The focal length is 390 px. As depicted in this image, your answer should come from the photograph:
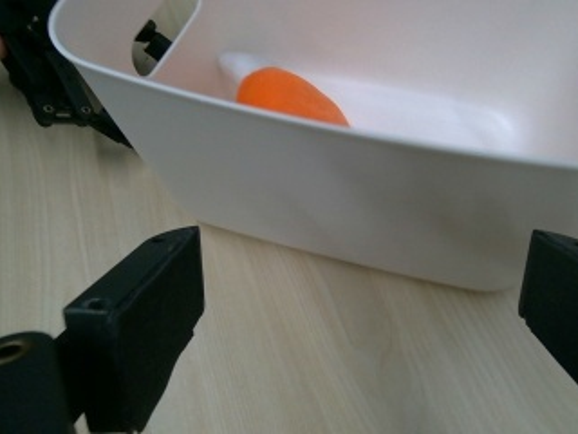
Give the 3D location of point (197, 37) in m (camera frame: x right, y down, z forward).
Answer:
(-0.062, -0.123, 0.275)

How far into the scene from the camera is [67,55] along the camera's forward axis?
156mm

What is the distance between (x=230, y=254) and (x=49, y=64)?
178mm

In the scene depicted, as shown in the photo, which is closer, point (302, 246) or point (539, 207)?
point (539, 207)

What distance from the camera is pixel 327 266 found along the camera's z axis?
0.265m

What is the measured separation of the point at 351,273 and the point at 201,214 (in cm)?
10.6

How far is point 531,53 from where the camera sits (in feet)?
0.855

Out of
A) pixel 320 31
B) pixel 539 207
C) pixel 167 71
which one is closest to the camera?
pixel 539 207

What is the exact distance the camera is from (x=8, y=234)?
296 millimetres

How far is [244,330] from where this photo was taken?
0.820 ft

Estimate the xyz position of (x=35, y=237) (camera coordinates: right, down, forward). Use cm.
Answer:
(-17.9, 1.5, 29.3)

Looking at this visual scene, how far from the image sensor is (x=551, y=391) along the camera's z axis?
0.217 metres

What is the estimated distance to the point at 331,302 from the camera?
9.98 inches

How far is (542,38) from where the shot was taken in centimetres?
25.0

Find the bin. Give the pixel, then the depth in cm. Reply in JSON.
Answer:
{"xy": [374, 208], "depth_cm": 17.4}

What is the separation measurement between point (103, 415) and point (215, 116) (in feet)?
0.348

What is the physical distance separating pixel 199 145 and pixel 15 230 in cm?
20.3

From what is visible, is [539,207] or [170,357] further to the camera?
[539,207]
